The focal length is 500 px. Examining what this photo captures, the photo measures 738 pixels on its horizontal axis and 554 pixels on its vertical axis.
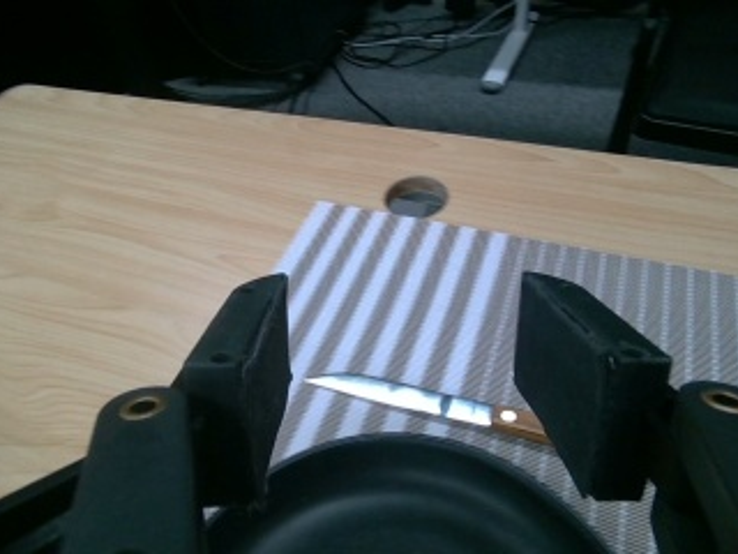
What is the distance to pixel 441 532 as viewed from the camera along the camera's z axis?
0.774 feet

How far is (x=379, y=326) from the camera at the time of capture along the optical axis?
31.9 centimetres

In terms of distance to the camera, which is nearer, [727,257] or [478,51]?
[727,257]

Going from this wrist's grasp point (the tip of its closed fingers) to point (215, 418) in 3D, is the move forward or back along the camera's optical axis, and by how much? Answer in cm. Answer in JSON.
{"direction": "back", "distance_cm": 4.3}

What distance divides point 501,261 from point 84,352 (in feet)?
0.946

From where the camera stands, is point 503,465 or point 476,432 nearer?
point 503,465

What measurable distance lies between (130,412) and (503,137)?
151.4 centimetres

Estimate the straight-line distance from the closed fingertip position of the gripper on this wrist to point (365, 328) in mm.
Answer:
209

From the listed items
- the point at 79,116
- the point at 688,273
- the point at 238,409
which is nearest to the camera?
the point at 238,409

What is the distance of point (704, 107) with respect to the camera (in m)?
0.780

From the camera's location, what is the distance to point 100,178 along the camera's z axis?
46.0 centimetres

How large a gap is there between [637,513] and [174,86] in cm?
182.1

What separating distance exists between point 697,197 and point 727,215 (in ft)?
0.077

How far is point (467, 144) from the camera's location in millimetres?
426

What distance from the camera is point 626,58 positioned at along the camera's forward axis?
1.639 meters

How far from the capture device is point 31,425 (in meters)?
0.304

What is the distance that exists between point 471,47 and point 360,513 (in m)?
1.864

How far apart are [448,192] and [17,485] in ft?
1.108

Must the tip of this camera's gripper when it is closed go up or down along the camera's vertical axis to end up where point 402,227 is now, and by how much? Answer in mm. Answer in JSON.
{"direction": "up", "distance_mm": 43}

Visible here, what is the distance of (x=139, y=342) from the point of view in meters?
0.335

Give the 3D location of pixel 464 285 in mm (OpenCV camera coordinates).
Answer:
(63, 5, 332)

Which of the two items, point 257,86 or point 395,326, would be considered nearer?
point 395,326

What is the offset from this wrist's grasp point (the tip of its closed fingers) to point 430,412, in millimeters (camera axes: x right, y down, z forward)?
(26, 68, 165)

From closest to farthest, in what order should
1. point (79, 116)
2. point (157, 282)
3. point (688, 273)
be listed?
point (688, 273) → point (157, 282) → point (79, 116)

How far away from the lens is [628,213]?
354mm

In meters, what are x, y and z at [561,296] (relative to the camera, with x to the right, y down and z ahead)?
(0.034, 0.003, 0.088)

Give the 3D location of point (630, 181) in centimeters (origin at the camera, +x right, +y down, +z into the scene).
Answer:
(19.5, -7.1, 37.4)
